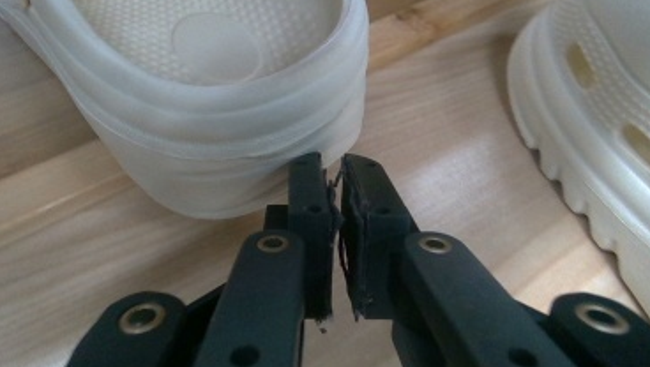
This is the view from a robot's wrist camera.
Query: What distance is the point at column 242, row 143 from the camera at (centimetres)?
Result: roughly 10.4 cm
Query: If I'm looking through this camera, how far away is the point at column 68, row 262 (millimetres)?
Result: roughly 125 mm
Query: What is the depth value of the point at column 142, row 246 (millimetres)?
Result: roughly 130 mm
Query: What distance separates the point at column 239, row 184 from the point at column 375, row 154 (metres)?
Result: roughly 0.071 m
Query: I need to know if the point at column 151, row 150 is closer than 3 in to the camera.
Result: no
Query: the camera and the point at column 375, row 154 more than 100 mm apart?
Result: yes
